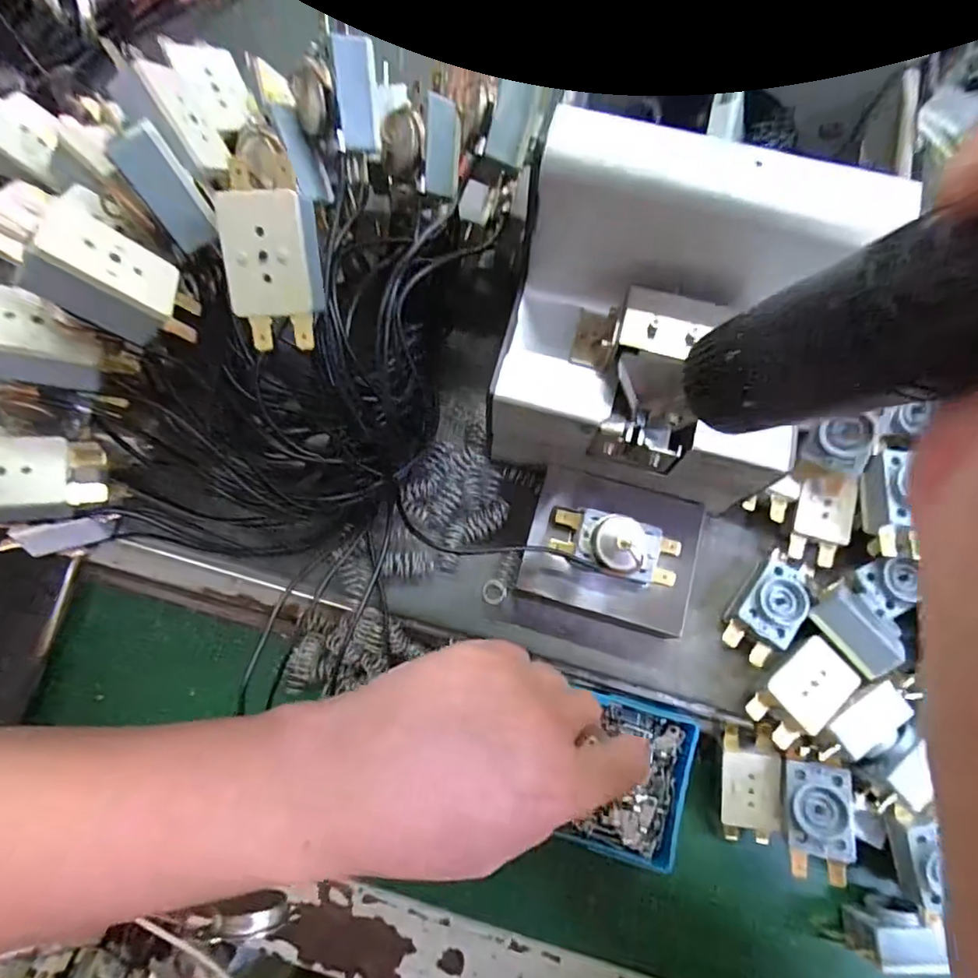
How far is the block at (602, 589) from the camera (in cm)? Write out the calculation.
Endpoints: (529, 531), (693, 577)
Real size ≈ 8.6 cm
Apparent size = √((693 - 529)² + (577 - 531)²) = 170 px
Focal length ≈ 560 px
Distance from the camera = focal length · real size / apparent size = 560 · 8.6 / 170 = 28.3 cm
